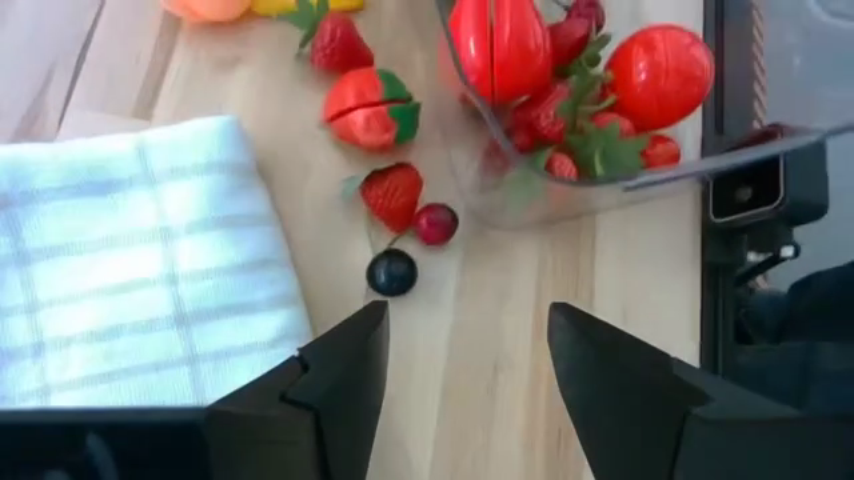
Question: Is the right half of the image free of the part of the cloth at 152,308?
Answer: yes

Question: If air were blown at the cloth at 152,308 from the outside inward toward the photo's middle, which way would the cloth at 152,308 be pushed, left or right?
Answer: right

